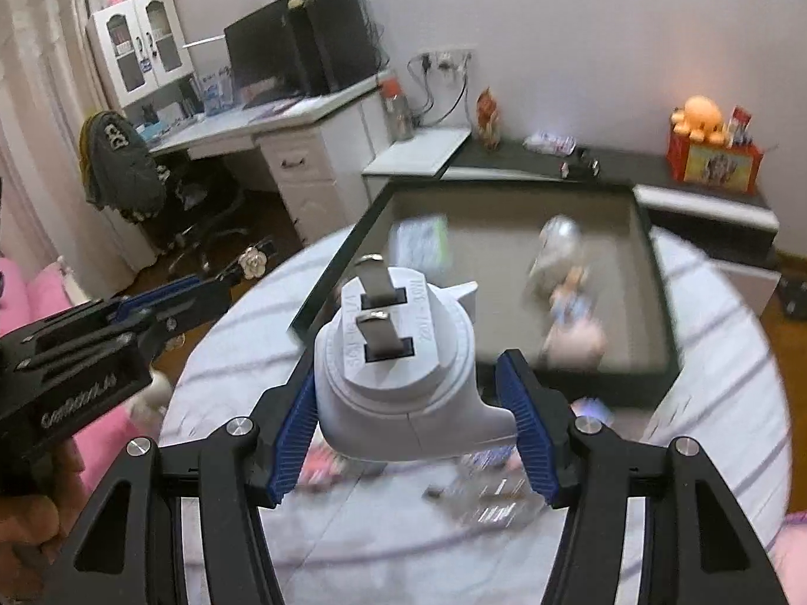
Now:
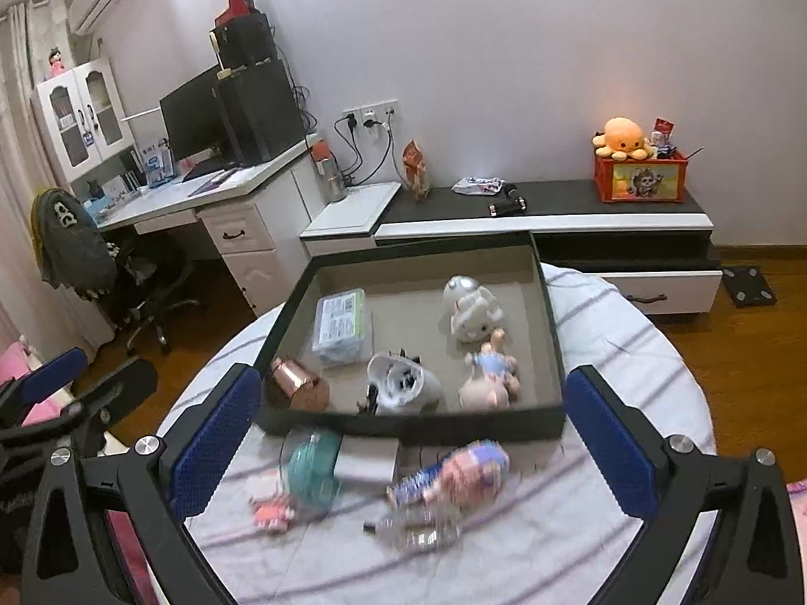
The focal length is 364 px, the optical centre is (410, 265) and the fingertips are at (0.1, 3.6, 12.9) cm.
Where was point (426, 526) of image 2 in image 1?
[502, 498]
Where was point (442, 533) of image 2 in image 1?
[520, 508]
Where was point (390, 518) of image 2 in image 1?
[461, 484]
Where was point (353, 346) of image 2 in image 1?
[435, 274]
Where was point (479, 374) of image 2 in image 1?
[568, 326]
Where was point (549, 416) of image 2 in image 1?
[649, 383]
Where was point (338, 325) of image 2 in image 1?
[418, 251]
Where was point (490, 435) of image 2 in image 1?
[594, 394]
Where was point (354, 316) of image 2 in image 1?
[436, 243]
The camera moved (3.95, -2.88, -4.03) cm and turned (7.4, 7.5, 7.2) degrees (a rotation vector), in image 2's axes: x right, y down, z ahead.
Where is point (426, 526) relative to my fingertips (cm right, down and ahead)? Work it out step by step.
In image 1: (502, 498)
Lens distortion: too large to triangulate
Depth: about 20.2 cm
Right of the camera: about 1.0 cm
Down from the camera: about 17.9 cm
From the fingertips = (right, down, depth) - fingertips = (1.0, 17.9, 20.2) - (0.1, 3.6, 12.9) = (0.9, 14.3, 7.3) cm
Between the fingers? no
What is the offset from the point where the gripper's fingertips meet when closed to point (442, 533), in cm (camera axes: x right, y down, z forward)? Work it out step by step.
In image 1: (520, 508)
Lens distortion: too large to triangulate
Depth: about 20.0 cm
Right of the camera: about 2.2 cm
Down from the camera: about 18.4 cm
From the fingertips = (right, down, depth) - fingertips = (2.2, 18.4, 20.0) - (0.1, 3.6, 12.9) = (2.1, 14.8, 7.1) cm
Between the fingers? no
